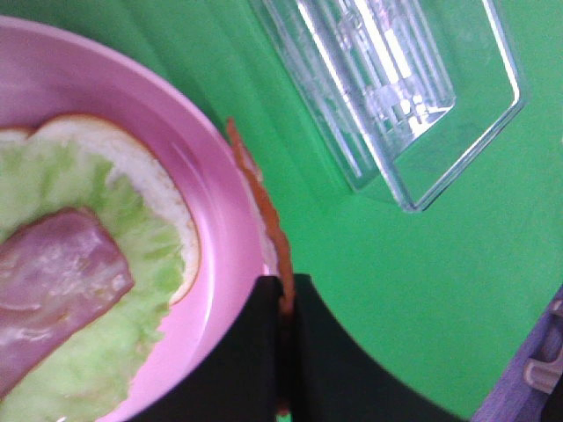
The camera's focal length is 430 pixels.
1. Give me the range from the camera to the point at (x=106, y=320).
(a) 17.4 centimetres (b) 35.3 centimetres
a
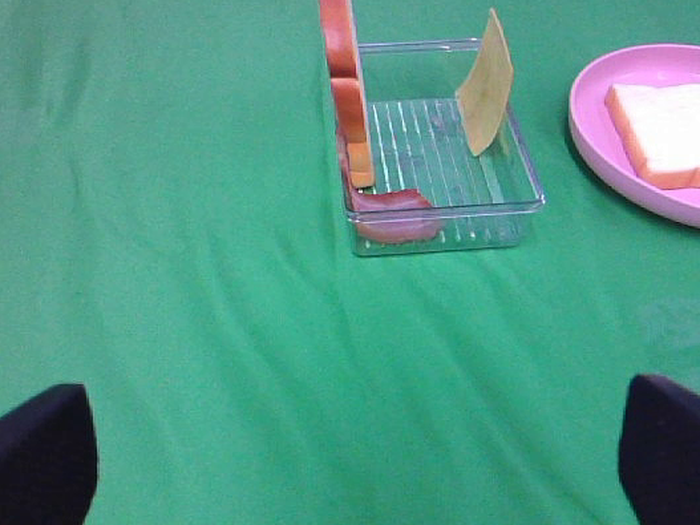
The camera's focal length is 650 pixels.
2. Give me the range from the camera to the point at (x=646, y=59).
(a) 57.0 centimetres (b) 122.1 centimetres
a
